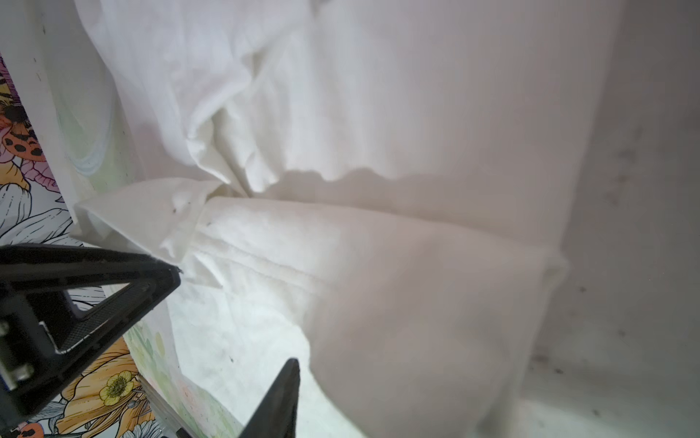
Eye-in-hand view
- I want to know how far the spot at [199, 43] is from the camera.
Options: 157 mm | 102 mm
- 102 mm
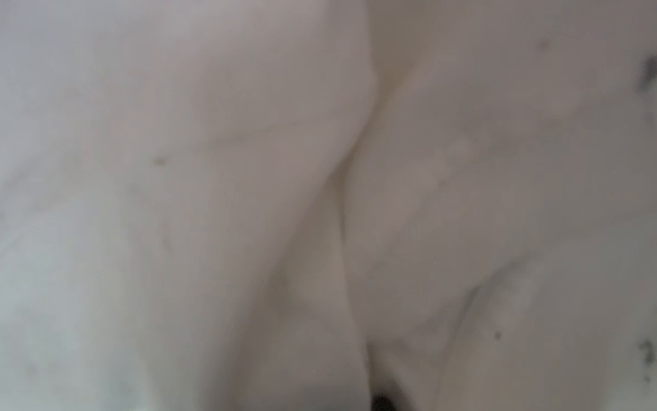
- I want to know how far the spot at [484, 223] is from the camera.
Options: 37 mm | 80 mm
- 80 mm
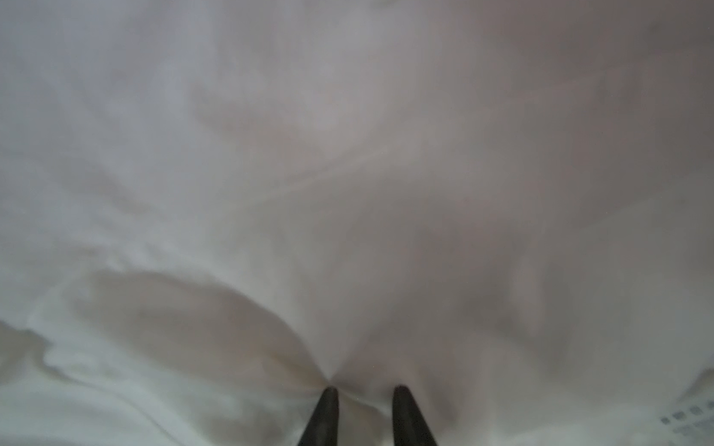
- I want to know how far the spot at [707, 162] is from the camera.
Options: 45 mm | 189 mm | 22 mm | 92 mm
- 92 mm
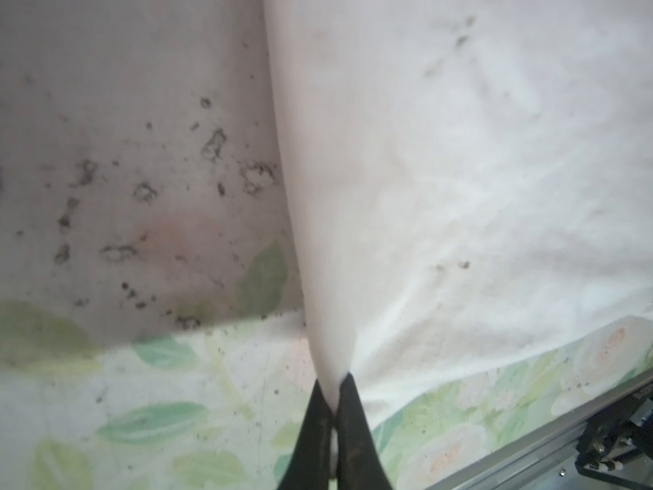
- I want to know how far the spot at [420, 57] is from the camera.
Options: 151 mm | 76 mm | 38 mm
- 76 mm
